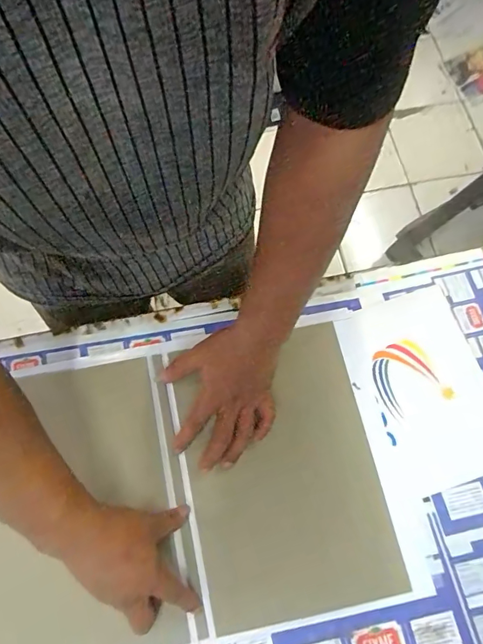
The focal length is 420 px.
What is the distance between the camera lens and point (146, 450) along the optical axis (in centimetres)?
46.4

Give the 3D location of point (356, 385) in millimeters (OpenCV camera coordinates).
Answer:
(134, 76, 506)

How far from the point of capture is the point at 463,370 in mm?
521

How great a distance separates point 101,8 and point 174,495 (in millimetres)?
422

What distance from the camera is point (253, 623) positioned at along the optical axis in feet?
1.385

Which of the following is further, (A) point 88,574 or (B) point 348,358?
(B) point 348,358

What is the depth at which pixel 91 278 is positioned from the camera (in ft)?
1.555

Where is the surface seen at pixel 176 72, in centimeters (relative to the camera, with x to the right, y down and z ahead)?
(-3.4, -12.9, 22.0)

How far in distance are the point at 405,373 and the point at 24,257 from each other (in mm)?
458

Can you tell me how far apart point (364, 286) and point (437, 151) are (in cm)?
127.9

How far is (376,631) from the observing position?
42.9cm

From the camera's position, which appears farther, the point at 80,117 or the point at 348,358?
the point at 348,358

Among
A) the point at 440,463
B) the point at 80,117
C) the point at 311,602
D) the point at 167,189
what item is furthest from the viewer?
the point at 440,463

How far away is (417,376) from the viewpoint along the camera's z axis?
0.516 m

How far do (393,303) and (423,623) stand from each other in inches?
13.72

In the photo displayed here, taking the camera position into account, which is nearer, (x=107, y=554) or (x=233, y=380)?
(x=107, y=554)

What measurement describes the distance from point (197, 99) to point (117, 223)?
4.71 inches

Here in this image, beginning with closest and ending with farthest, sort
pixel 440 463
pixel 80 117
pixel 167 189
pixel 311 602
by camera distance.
pixel 80 117
pixel 167 189
pixel 311 602
pixel 440 463

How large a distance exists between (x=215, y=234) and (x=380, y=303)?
8.79 inches

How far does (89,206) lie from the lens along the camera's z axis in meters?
0.289

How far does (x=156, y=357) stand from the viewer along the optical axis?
1.630ft

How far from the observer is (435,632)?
433 millimetres

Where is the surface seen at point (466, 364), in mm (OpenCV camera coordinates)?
(268, 52, 524)
